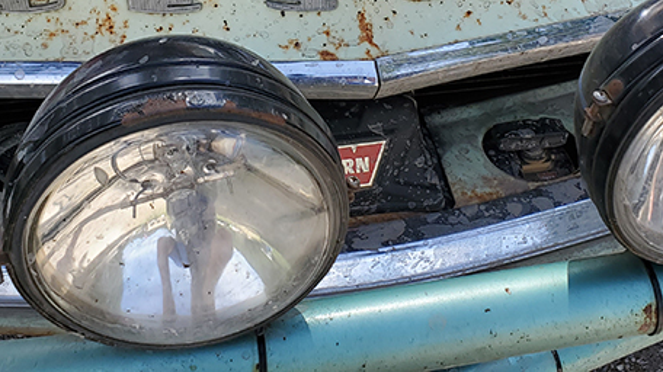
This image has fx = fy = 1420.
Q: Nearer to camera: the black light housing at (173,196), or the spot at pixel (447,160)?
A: The black light housing at (173,196).
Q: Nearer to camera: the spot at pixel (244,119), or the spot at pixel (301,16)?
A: The spot at pixel (244,119).
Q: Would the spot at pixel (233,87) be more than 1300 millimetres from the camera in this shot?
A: Nope.
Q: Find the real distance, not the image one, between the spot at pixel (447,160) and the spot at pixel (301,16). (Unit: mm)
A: 221 millimetres.
